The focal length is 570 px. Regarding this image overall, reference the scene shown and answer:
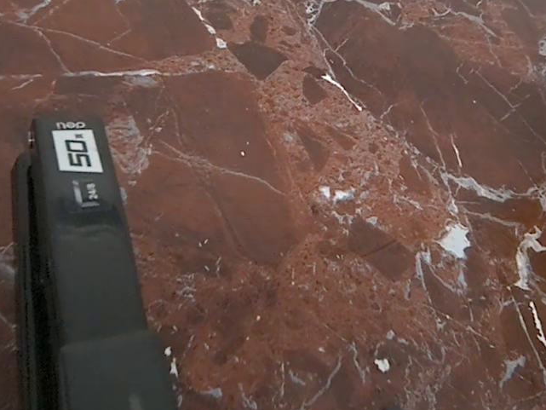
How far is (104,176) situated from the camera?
18.6cm

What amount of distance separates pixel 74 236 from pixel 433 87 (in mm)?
241

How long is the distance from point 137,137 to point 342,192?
9.9 centimetres

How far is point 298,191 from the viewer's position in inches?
10.44

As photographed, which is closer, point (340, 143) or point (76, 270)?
point (76, 270)

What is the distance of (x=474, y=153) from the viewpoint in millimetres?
326

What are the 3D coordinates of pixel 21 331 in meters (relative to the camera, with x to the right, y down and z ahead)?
(-0.081, 0.036, 0.191)

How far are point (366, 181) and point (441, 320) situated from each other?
6.7 centimetres

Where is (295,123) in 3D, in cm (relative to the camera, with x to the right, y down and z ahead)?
(1.1, -3.9, 28.3)

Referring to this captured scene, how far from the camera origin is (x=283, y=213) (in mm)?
257

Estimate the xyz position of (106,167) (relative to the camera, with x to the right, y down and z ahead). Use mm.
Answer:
(-55, -13, 188)

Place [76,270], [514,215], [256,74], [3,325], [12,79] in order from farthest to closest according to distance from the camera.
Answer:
[514,215], [256,74], [12,79], [3,325], [76,270]

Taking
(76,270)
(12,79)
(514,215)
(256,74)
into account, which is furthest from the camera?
(514,215)

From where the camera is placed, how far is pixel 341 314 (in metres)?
0.246

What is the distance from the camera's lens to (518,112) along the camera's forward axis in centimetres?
36.1

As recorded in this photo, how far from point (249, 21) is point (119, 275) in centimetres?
17.8

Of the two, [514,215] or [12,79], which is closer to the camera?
[12,79]

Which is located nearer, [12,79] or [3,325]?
[3,325]

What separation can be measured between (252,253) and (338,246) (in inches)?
1.65

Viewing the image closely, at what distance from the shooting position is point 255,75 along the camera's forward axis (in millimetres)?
286

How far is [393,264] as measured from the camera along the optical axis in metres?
0.268

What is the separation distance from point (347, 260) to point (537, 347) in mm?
100

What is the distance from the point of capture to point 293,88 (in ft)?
0.964
